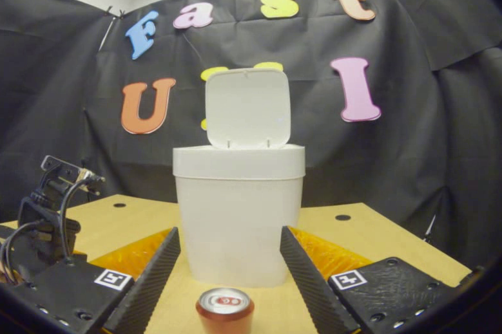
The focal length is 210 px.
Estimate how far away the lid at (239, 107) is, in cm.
46.2
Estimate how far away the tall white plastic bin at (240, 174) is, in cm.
29.4
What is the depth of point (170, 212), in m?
0.714
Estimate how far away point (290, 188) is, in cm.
26.1
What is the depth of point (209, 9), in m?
0.898
